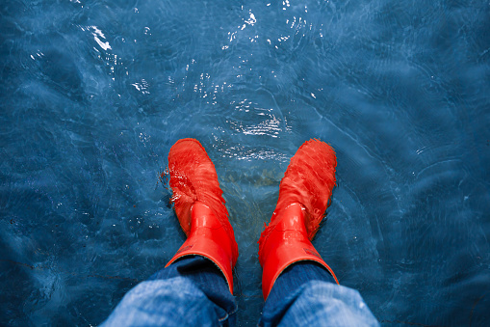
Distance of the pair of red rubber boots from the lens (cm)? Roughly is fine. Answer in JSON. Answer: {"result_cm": 61}
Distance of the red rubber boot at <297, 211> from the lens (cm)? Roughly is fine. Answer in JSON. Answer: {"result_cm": 62}
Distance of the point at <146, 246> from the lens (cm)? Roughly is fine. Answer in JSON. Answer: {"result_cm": 67}
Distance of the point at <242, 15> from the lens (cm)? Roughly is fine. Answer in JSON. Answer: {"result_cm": 70}
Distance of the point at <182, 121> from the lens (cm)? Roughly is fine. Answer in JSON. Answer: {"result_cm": 69}
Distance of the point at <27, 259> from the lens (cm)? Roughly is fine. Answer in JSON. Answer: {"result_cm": 68}
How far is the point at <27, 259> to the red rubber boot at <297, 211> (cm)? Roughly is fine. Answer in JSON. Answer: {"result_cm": 51}
